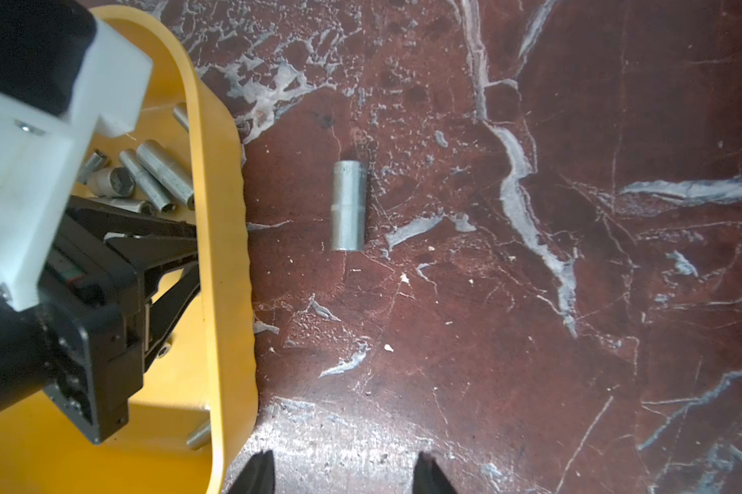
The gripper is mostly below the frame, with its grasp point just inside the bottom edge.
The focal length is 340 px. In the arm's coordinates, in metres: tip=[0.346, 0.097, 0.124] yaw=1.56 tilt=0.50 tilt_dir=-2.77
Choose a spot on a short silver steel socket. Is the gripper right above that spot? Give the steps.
Short silver steel socket: pixel (348, 209)
Spot straight below the gripper: (378, 367)
Error right in the image ≈ -0.015 m
Error up in the image ≈ 0.087 m
Image right, in the arm's axes = (cos(yaw), sin(yaw)) = (cos(1.56), sin(1.56)) = (0.011, 1.000)
Image up, in the arm's axes = (-sin(yaw), cos(yaw)) = (-1.000, 0.011)
Move = error right · image right + error up · image up = -0.015 · (0.011, 1.000) + 0.087 · (-1.000, 0.011) = (-0.087, -0.014) m
New position = tip + move = (0.346, 0.097) + (-0.087, -0.014) = (0.259, 0.083) m
Length of the move = √((-0.087)² + (-0.014)²) = 0.088 m
Lined up (within 0.02 m)? 0.088 ≥ 0.02, so no
